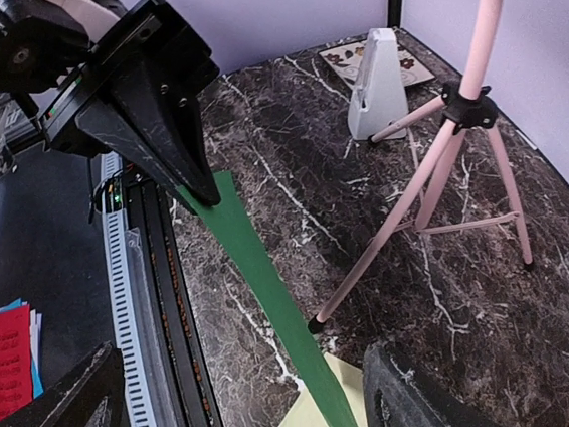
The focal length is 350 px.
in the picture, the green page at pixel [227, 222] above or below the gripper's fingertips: above
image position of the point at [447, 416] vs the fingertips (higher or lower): lower
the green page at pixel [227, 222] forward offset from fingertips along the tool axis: 8 cm
